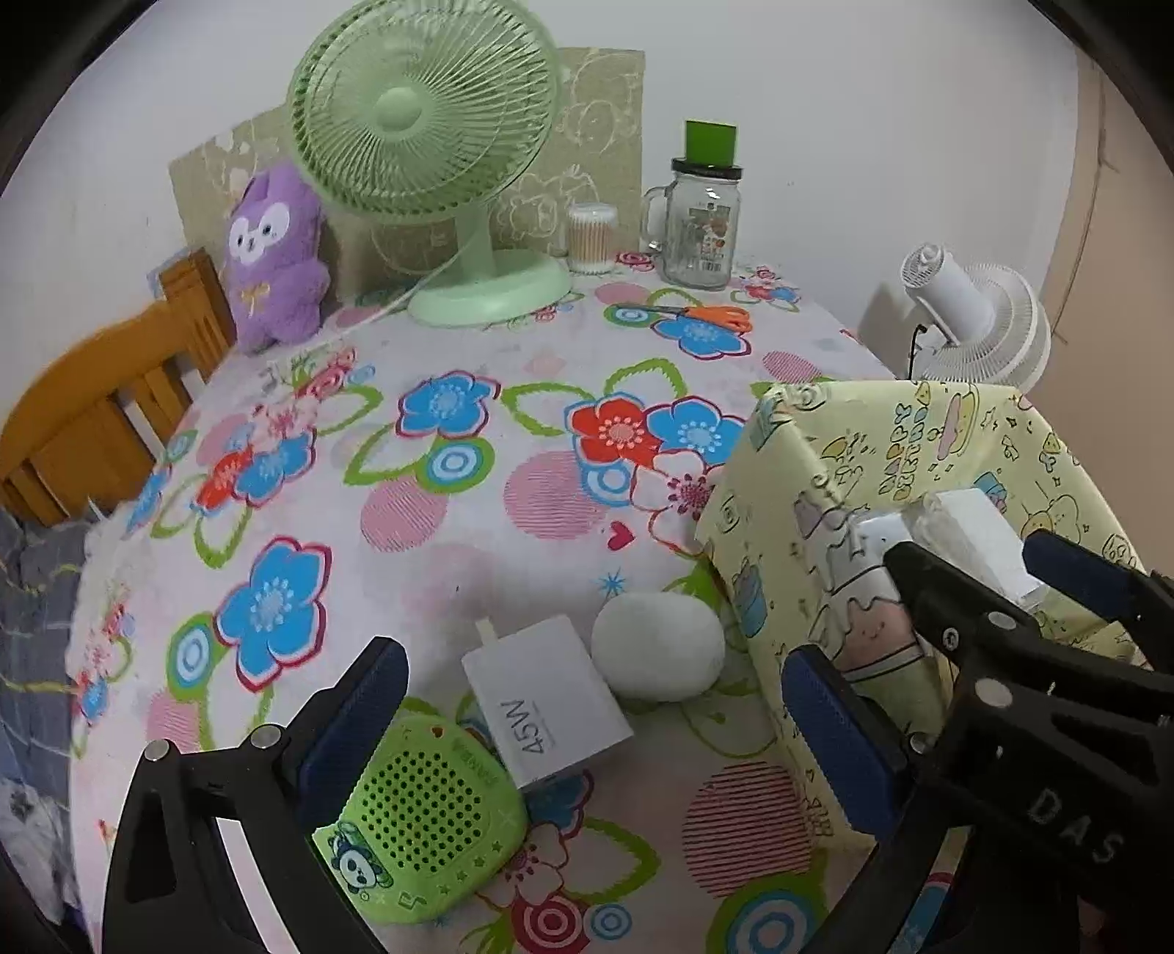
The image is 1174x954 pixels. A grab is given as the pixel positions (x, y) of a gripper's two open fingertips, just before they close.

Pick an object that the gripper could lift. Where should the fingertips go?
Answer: [[469, 742], [624, 674]]

